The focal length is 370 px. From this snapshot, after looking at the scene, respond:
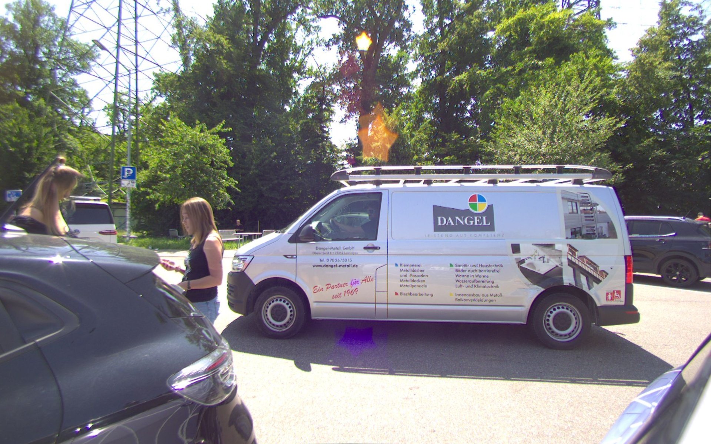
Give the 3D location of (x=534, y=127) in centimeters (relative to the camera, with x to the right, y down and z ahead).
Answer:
(876, -415, 1755)

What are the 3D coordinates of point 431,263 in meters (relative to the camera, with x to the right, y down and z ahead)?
(0.96, 0.52, 4.39)

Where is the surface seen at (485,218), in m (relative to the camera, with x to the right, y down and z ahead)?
(1.62, 0.01, 4.41)

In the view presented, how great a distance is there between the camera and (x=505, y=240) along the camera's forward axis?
434 cm

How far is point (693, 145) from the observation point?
1941 centimetres

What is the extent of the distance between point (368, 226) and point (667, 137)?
946 inches

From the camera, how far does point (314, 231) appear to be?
4.20m

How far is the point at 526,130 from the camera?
708 inches

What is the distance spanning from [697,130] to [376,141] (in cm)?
1697

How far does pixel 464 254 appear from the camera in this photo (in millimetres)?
4357

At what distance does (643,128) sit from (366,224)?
78.5ft

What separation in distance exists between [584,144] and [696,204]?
8.85 m

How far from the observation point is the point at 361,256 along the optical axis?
448 centimetres

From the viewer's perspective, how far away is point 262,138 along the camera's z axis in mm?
27159

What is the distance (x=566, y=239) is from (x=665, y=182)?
23.6 m

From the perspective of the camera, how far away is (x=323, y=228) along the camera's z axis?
4.61 m

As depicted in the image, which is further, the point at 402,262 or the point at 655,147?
the point at 655,147

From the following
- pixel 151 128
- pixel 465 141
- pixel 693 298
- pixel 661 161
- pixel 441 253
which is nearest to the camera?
pixel 441 253

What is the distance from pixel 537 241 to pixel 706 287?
6859mm

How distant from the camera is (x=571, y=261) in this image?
425 centimetres

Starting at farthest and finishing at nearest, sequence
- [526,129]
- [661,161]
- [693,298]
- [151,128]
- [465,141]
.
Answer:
[151,128] > [465,141] > [661,161] > [526,129] > [693,298]

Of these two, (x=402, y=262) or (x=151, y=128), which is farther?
(x=151, y=128)

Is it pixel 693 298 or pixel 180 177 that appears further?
pixel 180 177
